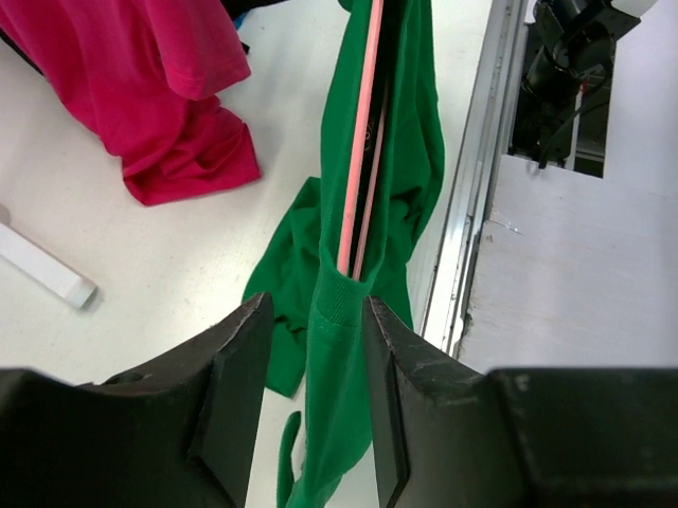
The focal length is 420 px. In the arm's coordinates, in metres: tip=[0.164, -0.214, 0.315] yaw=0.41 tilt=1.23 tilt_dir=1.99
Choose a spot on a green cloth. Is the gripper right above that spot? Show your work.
Green cloth: at (302, 253)
Going straight down, the gripper lands at: (340, 372)
Error right in the image ~ -0.038 m
Error up in the image ~ 0.117 m
Image right, in the arm's axes = (cos(yaw), sin(yaw)) = (cos(0.41), sin(0.41)) = (0.917, 0.399)
Image up, in the arm's axes = (-sin(yaw), cos(yaw)) = (-0.399, 0.917)
Move = error right * image right + error up * image up = -0.038 * (0.917, 0.399) + 0.117 * (-0.399, 0.917) = (-0.082, 0.092) m
Goal = tip + move = (0.164, -0.214) + (-0.082, 0.092) = (0.082, -0.122) m
Length of the move = sqrt((-0.082)**2 + 0.092**2) = 0.123 m
Lined up (within 0.02 m)? 0.123 >= 0.02, so no
